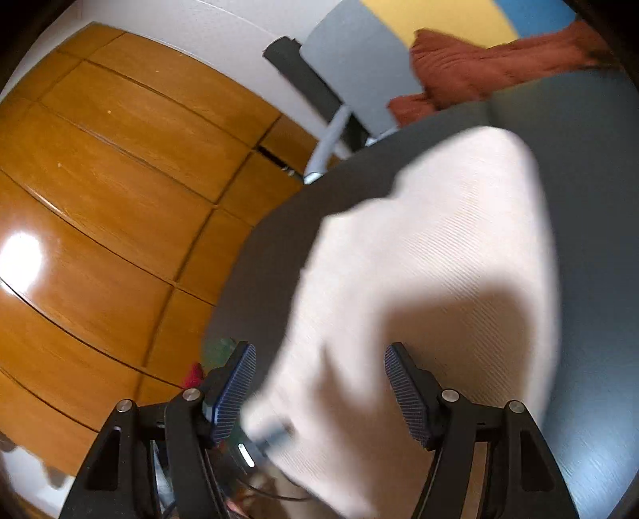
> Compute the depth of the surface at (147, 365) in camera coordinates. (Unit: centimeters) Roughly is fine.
The z-distance from the camera to the surface at (147, 365) is 73 centimeters.
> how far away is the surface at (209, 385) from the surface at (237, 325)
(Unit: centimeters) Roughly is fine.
The distance separating the surface at (237, 325) and the surface at (209, 385) is roughly 47 centimeters.
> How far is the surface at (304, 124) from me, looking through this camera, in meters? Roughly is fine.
The z-distance from the camera to the surface at (304, 124) is 1.28 meters.
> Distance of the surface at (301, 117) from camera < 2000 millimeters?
yes
